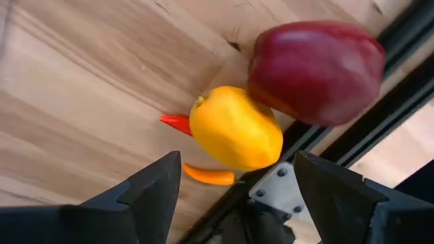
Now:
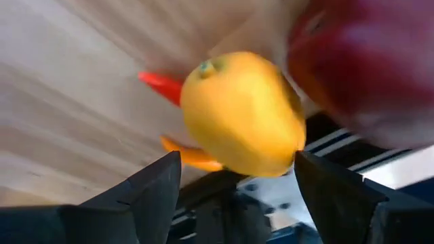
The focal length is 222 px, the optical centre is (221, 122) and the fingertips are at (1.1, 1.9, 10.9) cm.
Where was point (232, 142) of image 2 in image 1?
[228, 145]
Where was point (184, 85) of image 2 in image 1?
[190, 116]
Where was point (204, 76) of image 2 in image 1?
[198, 105]
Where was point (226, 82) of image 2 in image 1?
[212, 104]
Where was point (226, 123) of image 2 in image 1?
[218, 131]
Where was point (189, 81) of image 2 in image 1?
[192, 112]
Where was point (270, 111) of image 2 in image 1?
[246, 119]
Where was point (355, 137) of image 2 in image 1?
[331, 131]
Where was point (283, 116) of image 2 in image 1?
[255, 121]
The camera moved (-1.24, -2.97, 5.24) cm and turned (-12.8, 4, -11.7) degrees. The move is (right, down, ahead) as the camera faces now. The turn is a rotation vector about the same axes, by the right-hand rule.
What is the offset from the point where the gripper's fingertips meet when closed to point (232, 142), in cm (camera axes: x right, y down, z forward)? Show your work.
Match in image 1: (228, 145)
Lens distortion: small
Without the rotation = (228, 145) rotated by (12.8, -4, 11.7) degrees = (213, 95)
Disparity in y = 95 - 142 = -47 px
Pixels from centre = 95 - 122 = -27 px
Depth = (focal length × move down - pixels from centre × move ahead) / disparity = (222 × (-2.97) - (-27) × 5.24) / (-47) = (-659.34 - (-141.48)) / (-47) = -517.86 / (-47) = 11.0 cm
Right of the camera = (x - centre x) × depth / focal length = (232 - 221) × 11.0 / 222 = 0.5 cm
Down from the camera = (y - centre y) × depth / focal length = (142 - 122) × 11.0 / 222 = 1.0 cm
Offset = (right, down, depth) - fingertips = (0.5, 1.0, 11.0) - (1.1, 1.9, 10.9) = (-0.6, -0.9, 0.1) cm
Would closing now pinch that exact spot? yes
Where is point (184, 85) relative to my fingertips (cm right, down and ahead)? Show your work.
Match in image 1: (190, 116)
Lens distortion: small
Without the rotation = (190, 116) rotated by (12.8, -4, 11.7) degrees = (180, 57)
Disparity in y = 57 - 85 = -28 px
Pixels from centre = 57 - 122 = -65 px
Depth = (focal length × move down - pixels from centre × move ahead) / disparity = (222 × (-2.97) - (-65) × 5.24) / (-28) = (-659.34 - (-340.6)) / (-28) = -318.74 / (-28) = 11.4 cm
Right of the camera = (x - centre x) × depth / focal length = (184 - 221) × 11.4 / 222 = -1.9 cm
Down from the camera = (y - centre y) × depth / focal length = (85 - 122) × 11.4 / 222 = -1.9 cm
Offset = (right, down, depth) - fingertips = (-1.9, -1.9, 11.4) - (1.1, 1.9, 10.9) = (-3.0, -3.8, 0.5) cm
Would closing now pinch that exact spot? no
